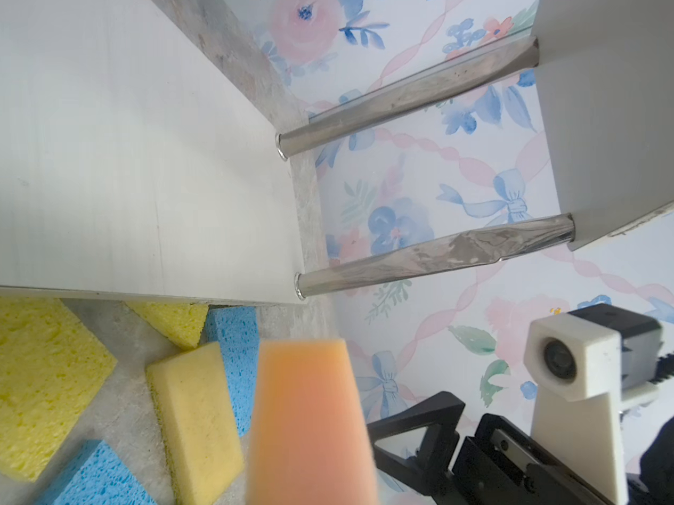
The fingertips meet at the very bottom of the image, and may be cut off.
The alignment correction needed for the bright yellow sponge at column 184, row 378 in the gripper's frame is 0.099 m to the left and 0.094 m down.
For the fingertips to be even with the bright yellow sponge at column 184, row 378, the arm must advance 0.164 m.
